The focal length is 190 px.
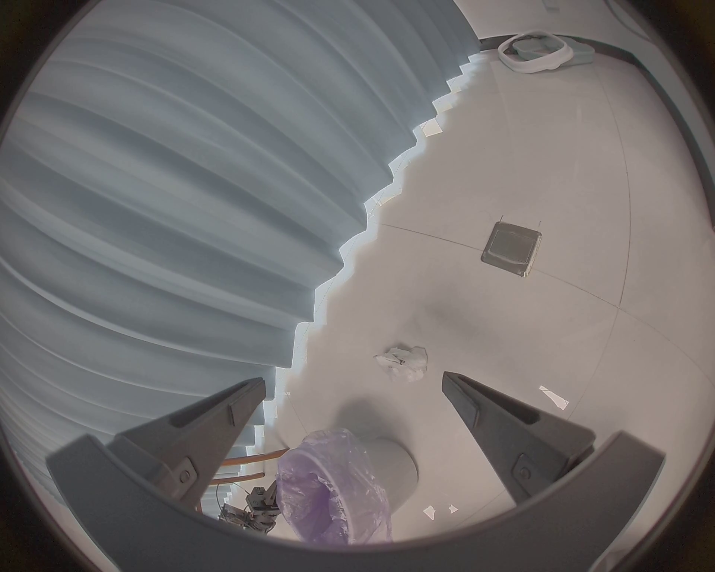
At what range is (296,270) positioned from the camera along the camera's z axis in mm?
651

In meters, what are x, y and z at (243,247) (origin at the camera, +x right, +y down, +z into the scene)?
(-0.338, -0.117, 0.519)

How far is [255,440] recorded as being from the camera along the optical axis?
2.470 feet

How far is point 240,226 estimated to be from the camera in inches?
18.02

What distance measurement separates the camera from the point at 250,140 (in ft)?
1.20

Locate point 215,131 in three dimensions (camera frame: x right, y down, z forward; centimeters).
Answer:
(-34.0, -37.1, 31.5)

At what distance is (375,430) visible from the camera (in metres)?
0.44

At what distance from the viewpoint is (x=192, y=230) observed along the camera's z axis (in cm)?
42.0

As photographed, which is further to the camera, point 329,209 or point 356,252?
point 356,252

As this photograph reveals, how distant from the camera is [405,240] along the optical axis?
57.4 centimetres

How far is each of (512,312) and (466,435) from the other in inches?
10.73

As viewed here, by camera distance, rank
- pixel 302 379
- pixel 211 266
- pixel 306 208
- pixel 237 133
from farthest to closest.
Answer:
1. pixel 302 379
2. pixel 306 208
3. pixel 211 266
4. pixel 237 133

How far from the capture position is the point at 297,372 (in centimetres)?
72.4

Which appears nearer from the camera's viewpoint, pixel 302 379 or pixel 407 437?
pixel 407 437

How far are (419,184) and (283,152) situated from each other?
0.44m

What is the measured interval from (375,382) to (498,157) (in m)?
0.74

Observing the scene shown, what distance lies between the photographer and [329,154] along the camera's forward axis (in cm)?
52.4

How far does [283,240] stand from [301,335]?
41.2 centimetres

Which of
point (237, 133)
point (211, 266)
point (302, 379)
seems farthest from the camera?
point (302, 379)

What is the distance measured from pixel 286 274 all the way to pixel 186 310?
35.1 centimetres

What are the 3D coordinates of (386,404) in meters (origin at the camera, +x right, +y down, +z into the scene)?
(0.076, 0.304, 0.448)

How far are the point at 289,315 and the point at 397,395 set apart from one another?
17.41 inches

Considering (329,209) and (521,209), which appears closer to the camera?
(521,209)
